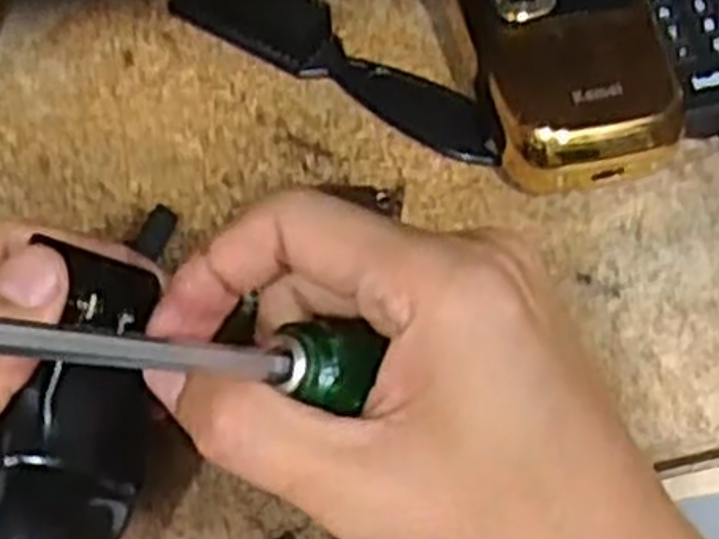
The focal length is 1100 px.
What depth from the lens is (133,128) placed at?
394 mm

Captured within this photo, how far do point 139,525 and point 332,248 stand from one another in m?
0.114

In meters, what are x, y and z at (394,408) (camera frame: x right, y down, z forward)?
(0.008, 0.032, 0.248)

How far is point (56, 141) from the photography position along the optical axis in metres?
0.390

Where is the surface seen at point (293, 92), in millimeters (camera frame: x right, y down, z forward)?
(-23, -62, 402)

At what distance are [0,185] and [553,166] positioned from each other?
18.5 cm

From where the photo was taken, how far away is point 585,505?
0.242 metres

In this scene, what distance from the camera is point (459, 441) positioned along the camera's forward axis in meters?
0.238

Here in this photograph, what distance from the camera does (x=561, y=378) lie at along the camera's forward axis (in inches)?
9.67

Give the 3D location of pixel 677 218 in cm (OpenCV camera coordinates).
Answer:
(10.8, -1.7, 37.0)

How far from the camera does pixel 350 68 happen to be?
403 millimetres

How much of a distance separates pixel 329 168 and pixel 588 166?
89 mm

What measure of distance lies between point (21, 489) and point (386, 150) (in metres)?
0.176

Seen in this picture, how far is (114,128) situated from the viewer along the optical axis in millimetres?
393

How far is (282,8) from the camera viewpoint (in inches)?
15.57

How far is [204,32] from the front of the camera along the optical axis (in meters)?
0.417
